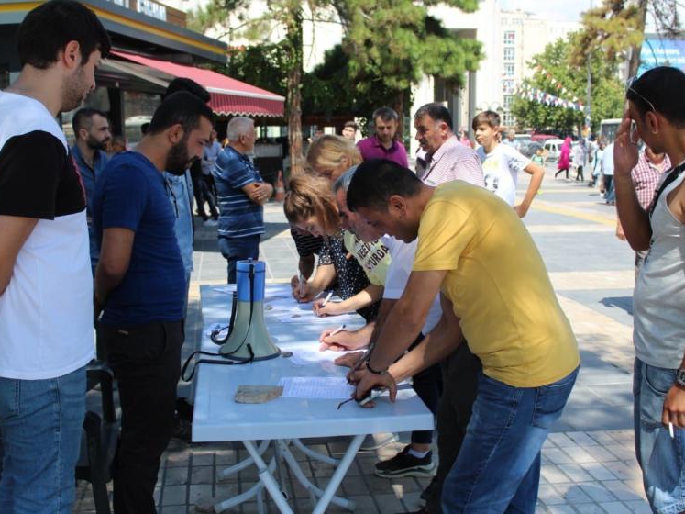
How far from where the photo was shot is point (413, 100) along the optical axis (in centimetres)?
2673

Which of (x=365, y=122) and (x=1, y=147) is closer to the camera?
(x=1, y=147)

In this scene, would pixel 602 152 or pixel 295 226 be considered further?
pixel 602 152

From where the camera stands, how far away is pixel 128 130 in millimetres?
11354

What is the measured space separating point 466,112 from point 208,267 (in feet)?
116

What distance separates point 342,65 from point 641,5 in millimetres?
8253

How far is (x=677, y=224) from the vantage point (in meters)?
2.15

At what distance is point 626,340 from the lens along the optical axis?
583 cm

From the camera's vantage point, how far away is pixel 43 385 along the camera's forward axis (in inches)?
73.5

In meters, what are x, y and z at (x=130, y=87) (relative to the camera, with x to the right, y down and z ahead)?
(-2.88, -2.30, 10.14)

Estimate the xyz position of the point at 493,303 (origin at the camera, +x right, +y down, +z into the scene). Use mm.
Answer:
(411, 126, 2048)

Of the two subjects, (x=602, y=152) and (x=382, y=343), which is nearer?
(x=382, y=343)

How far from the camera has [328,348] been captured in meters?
3.01

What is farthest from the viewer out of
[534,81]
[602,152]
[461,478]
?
[534,81]

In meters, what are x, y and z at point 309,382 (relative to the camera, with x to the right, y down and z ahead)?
(-0.11, 0.43, 2.59)

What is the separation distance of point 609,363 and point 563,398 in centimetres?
336

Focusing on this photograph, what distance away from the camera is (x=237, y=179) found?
511 cm

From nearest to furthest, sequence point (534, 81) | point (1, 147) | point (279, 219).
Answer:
point (1, 147), point (279, 219), point (534, 81)

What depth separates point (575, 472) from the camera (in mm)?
3570

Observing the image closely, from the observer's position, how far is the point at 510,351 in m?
2.06

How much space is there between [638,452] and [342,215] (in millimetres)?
1351

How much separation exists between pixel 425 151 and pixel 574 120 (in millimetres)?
69687

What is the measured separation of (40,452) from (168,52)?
10733mm
